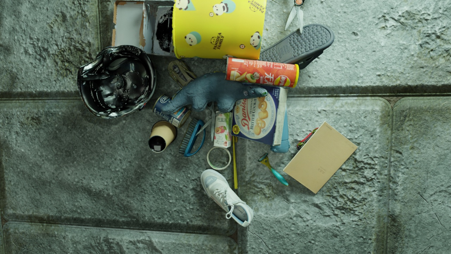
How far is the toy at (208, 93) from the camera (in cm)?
104.5
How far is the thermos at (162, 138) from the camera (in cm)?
111.2
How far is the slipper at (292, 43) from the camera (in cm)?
102.9
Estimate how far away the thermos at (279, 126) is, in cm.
106.8
